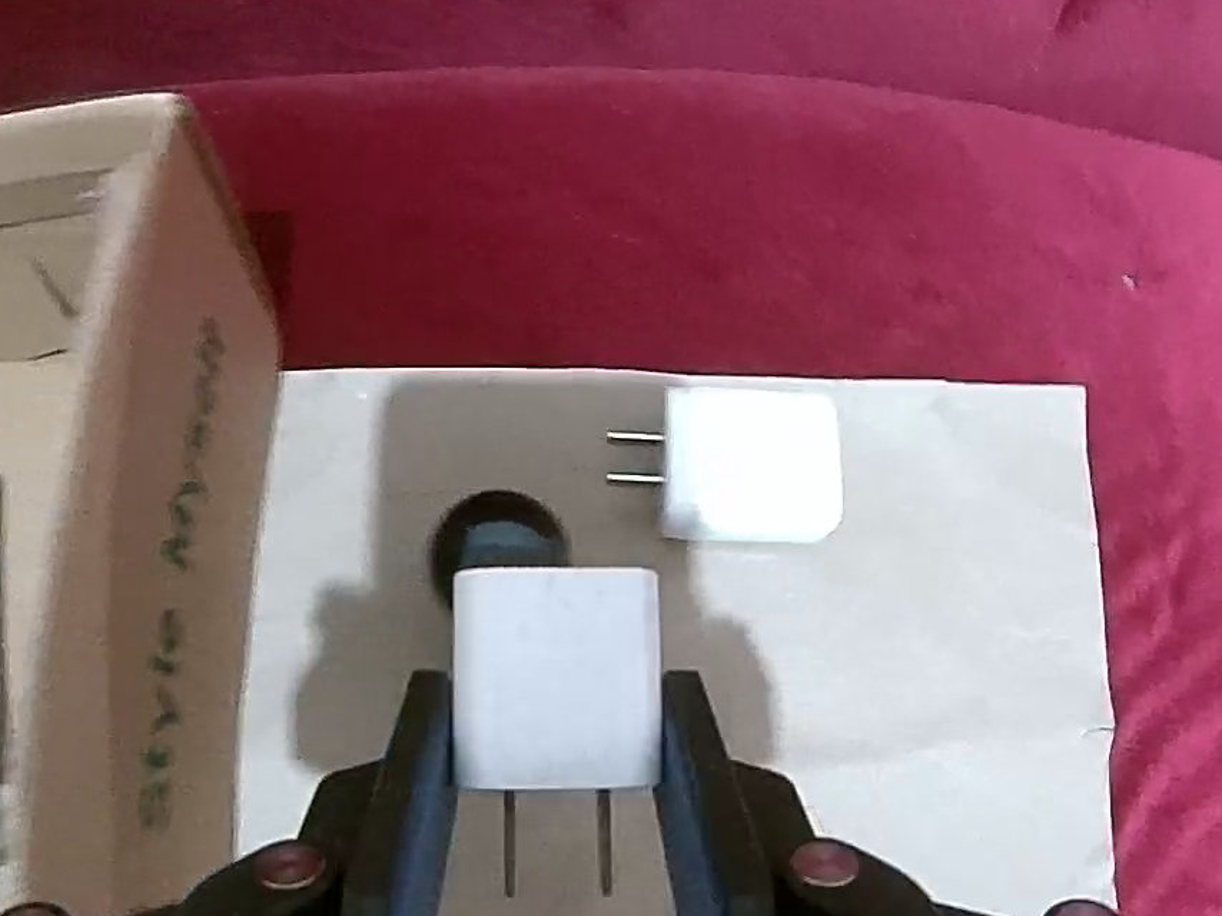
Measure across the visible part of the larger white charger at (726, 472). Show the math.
True size ~ 4.4 cm
Edge pixels: (725, 541), (728, 386)
Size in the image = sqrt((728 - 725)**2 + (541 - 386)**2) = 155 px
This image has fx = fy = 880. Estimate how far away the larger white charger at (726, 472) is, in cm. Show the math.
Depth = focal length * true size / size in the image = 880 * 4.4 / 155 = 25.0 cm
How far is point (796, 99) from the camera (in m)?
0.342
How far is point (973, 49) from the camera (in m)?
0.333
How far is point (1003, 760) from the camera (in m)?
0.232
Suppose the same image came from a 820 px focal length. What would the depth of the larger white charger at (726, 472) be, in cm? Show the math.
Depth = focal length * true size / size in the image = 820 * 4.4 / 155 = 23.3 cm
